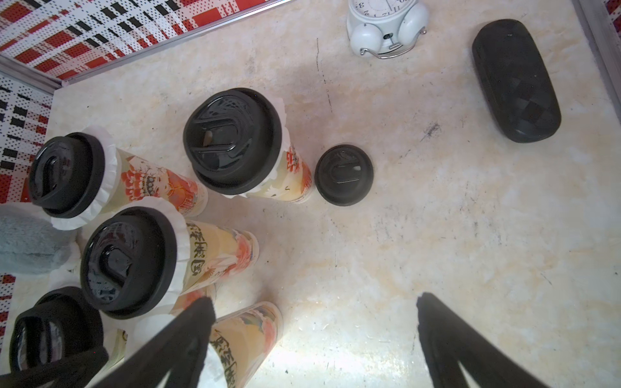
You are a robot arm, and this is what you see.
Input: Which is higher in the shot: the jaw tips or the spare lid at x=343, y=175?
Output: the spare lid at x=343, y=175
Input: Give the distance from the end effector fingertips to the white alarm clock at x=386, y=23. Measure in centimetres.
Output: 37.3
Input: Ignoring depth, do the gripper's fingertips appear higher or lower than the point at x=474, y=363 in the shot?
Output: higher
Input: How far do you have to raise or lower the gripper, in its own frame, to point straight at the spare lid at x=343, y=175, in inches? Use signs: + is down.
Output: 1.5
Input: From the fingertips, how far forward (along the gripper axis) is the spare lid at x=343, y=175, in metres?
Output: 0.238
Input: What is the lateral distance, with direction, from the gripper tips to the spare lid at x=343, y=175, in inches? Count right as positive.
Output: 1.7
